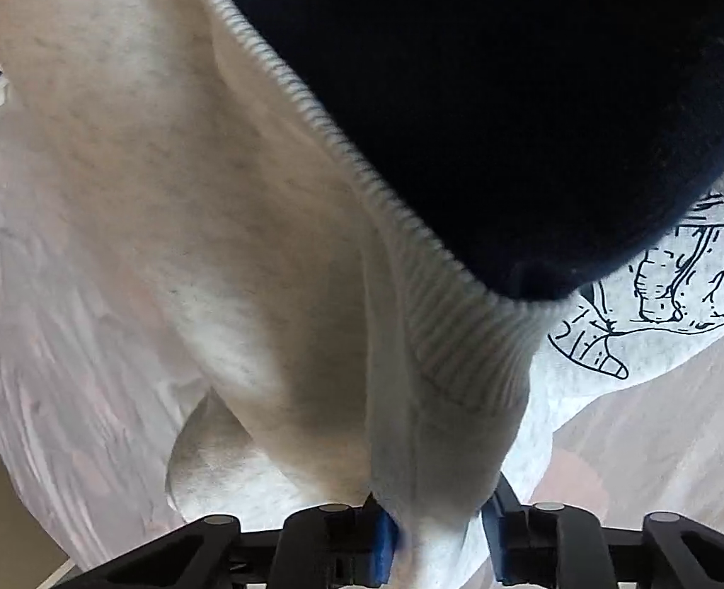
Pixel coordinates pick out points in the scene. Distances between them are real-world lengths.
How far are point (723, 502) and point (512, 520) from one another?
149mm

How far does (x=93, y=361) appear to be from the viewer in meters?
0.434

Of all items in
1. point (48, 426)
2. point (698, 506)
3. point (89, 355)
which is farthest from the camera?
point (48, 426)

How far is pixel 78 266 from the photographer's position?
15.30 inches

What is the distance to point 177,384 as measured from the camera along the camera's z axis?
1.173 feet

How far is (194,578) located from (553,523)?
69 mm

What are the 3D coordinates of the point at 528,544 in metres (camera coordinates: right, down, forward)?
(0.032, 0.049, 0.092)

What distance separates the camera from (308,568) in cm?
7.8

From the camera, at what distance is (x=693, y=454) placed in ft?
0.578

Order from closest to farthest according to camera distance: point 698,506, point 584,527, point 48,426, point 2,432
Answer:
point 584,527 < point 698,506 < point 48,426 < point 2,432

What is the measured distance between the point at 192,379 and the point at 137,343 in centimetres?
6.4

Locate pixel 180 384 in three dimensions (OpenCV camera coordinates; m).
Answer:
(-0.130, 0.059, 0.355)

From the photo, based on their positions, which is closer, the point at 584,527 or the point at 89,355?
the point at 584,527

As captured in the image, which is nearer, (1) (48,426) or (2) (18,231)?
(2) (18,231)

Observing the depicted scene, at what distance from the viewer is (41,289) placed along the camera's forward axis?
45.3 cm

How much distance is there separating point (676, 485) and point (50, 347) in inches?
21.88

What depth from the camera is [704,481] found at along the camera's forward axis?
0.176 meters

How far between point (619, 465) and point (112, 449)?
481 millimetres

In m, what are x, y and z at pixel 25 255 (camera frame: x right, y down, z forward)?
(-0.339, -0.049, 0.452)

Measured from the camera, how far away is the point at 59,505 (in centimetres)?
78.0

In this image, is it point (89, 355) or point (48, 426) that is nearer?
point (89, 355)

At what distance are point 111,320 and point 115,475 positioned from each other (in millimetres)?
232

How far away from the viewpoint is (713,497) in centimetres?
17.6
